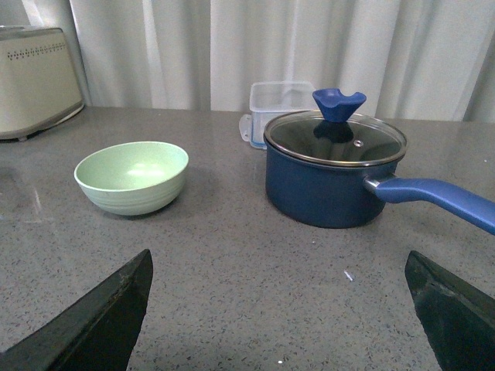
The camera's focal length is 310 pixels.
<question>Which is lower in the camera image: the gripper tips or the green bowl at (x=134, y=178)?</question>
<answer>the gripper tips</answer>
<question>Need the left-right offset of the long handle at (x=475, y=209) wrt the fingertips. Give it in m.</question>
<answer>right: 0.163</answer>
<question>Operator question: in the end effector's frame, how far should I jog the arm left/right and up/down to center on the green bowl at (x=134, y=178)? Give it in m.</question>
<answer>left: 0.169; down: 0.135</answer>
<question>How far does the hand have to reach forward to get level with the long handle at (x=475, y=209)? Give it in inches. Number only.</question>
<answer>4.6</answer>
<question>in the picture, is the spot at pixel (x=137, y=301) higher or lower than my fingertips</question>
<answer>lower</answer>
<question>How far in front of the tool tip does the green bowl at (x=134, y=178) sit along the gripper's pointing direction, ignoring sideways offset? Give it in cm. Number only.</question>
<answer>30.8</answer>
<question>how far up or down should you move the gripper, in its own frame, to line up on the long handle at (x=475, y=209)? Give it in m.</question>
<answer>down: 0.058</answer>
